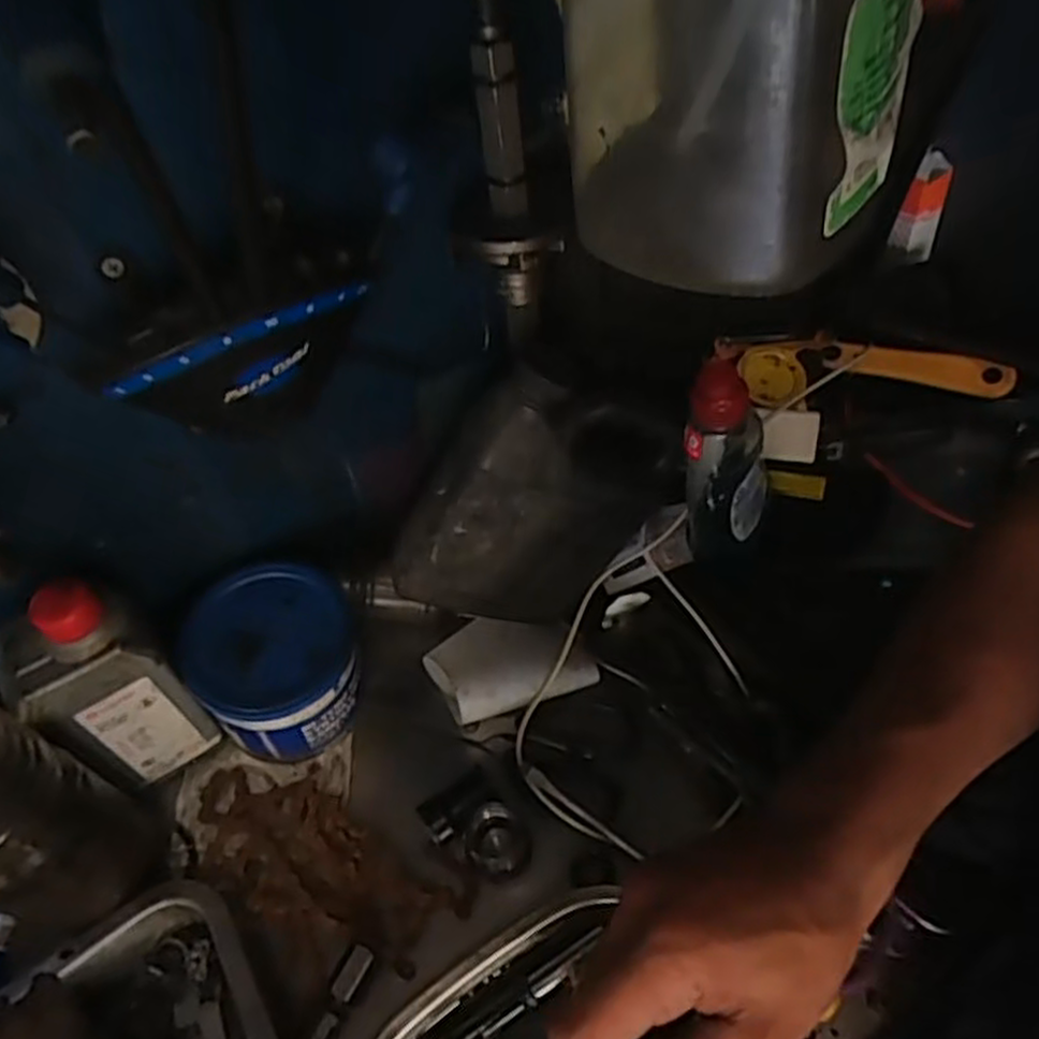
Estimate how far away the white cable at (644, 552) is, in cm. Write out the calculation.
Opposite edges: (685, 512), (518, 769)
Physical span ≈ 19.9 cm
Span in the image = √((685 − 518)² + (769 − 512)²) = 306 px
Focal length ≈ 800 px
Depth = focal length × physical span ÷ span in the image = 800 × 19.9 ÷ 306 = 52.0 cm
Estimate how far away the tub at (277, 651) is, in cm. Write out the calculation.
Opposite edges: (271, 563), (271, 761)
Physical span ≈ 13.0 cm
Span in the image = 761 − 563 = 198 px
Depth = focal length × physical span ÷ span in the image = 800 × 13.0 ÷ 198 = 52.5 cm
